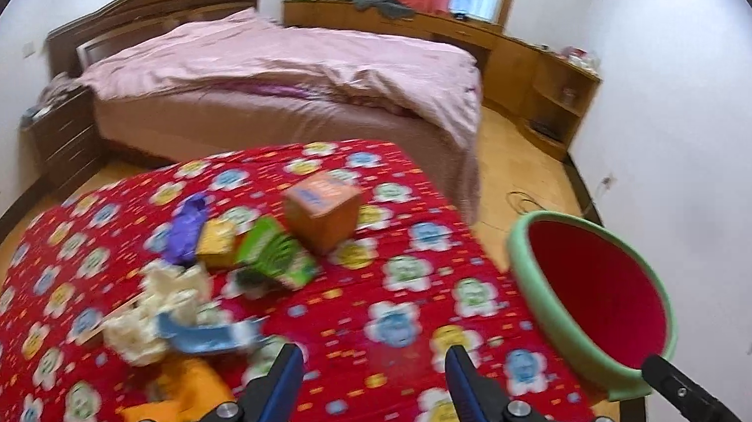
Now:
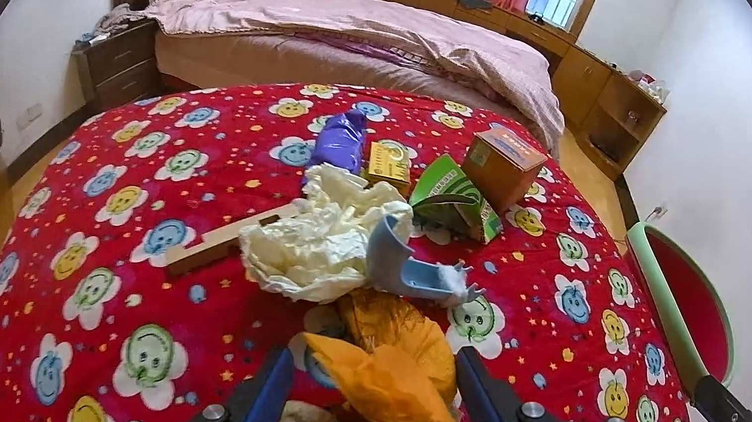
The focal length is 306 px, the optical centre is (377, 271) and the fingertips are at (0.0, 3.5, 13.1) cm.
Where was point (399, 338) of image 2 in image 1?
[183, 392]
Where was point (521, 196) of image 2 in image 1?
[346, 232]
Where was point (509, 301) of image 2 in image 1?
[312, 339]
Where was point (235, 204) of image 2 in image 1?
[121, 292]
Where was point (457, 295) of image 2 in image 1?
[242, 345]
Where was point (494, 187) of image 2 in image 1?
[307, 234]
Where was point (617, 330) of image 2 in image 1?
[461, 344]
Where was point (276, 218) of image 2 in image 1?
[136, 303]
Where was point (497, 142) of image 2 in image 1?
[303, 193]
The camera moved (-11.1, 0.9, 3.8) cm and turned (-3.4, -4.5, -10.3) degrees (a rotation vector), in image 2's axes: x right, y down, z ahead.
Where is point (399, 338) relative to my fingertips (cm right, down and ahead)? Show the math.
Same point in image 1: (183, 392)
Lens distortion: too large to triangulate
Estimated depth ~ 11.2 cm
Right of the camera = (x - centre x) * depth / focal length = (399 - 377) * 11.2 / 306 = 0.8 cm
Down from the camera = (y - centre y) * depth / focal length = (338 - 271) * 11.2 / 306 = 2.5 cm
Offset = (right, down, depth) - fingertips = (0.8, 2.5, 11.2) - (0.0, 3.5, 13.1) = (0.8, -1.0, -1.9) cm
Between the fingers? maybe
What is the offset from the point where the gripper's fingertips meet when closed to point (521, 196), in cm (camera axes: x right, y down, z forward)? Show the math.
Same point in image 1: (346, 232)
Lens distortion: too large to triangulate
Estimated depth ~ 21.8 cm
Right of the camera ~ 11.4 cm
Down from the camera ~ -6.0 cm
Offset = (right, down, depth) - fingertips = (11.4, -6.0, 21.8) - (0.0, 3.5, 13.1) = (11.4, -9.5, 8.7) cm
Between the fingers? no
